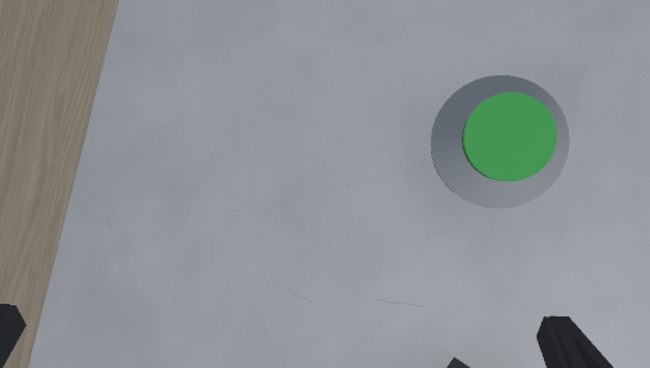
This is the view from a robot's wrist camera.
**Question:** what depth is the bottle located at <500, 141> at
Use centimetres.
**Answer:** It's roughly 18.6 cm from the lens.

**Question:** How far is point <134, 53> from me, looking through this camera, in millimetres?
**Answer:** It's about 330 mm away.

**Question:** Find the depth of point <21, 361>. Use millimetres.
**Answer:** About 1238 mm from the camera.

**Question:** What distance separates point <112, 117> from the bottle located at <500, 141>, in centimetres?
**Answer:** Somewhere around 24.0 cm.

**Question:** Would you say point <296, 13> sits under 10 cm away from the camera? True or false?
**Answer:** False

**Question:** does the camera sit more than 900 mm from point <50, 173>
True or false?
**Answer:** True

